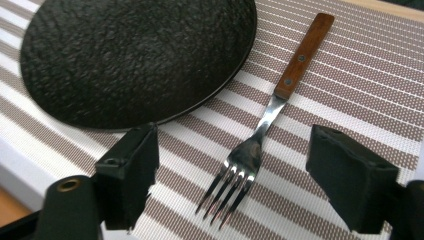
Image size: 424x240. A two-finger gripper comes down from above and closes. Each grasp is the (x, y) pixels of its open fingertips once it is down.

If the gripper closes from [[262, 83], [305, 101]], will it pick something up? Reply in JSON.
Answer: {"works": true}

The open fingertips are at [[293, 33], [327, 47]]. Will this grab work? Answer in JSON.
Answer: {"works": false, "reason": "off_balance"}

